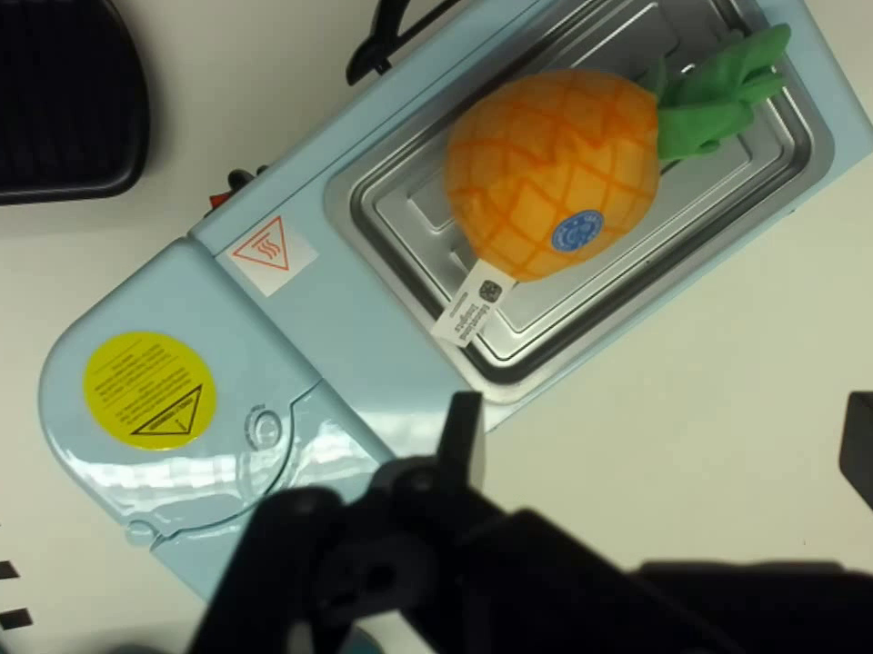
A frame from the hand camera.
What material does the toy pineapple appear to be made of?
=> It appears to be made of soft fabric.
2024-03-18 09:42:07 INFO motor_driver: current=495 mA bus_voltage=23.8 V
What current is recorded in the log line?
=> 495 mA
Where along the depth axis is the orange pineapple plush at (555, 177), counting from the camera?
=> Estimated at 258 mm.
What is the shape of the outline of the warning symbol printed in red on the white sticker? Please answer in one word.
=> Triangle
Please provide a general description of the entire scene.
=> A light blue appliance with warning labels rests on a pale surface, and a toy fruit with green leaves lies on its metal top. Dark gripper parts occupy the lower portion of the view. A black ridged item is partly visible in the upper left corner.
